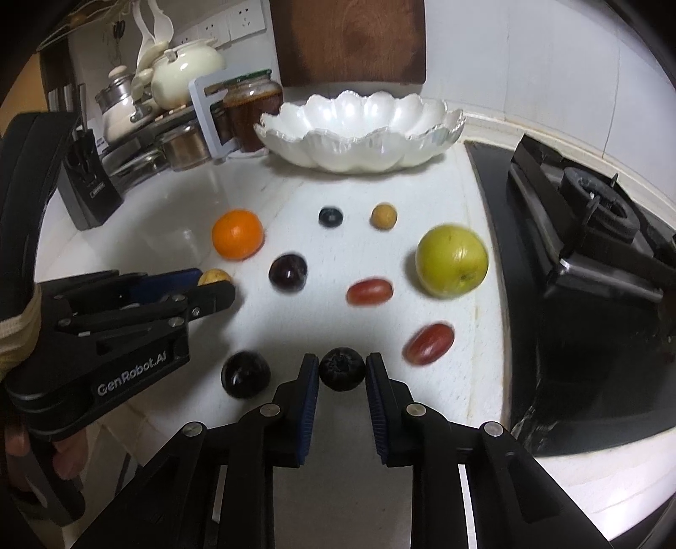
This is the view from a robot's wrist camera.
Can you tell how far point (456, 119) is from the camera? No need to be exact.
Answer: about 27 cm
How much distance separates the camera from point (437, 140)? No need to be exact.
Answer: about 22 cm
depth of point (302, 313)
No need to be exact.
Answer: about 17 cm
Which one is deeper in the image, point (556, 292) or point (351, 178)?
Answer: point (351, 178)
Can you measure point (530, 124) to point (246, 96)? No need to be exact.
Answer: about 50 cm
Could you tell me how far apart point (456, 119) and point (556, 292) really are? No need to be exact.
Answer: about 26 cm
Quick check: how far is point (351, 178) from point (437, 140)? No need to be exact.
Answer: about 11 cm
